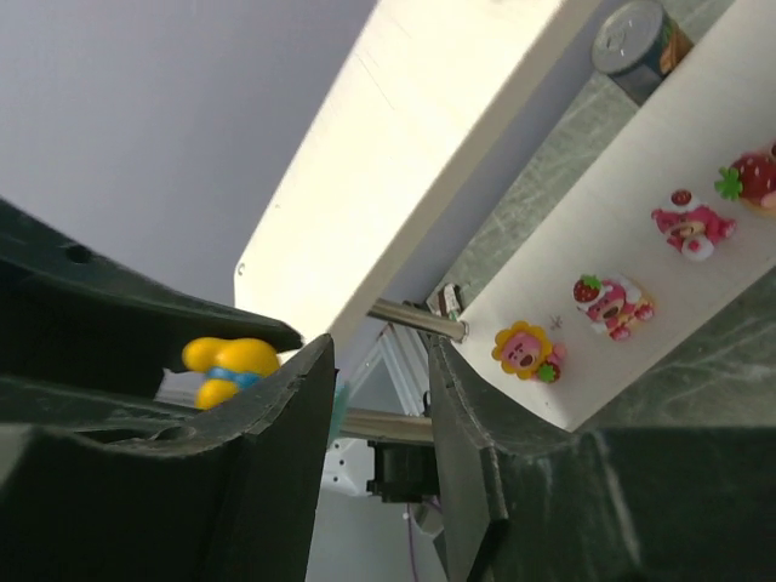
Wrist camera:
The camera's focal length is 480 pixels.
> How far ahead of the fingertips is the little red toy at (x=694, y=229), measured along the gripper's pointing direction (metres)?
0.189 m
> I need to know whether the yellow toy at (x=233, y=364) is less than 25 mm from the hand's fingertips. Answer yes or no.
no
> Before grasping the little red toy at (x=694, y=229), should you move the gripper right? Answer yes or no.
yes
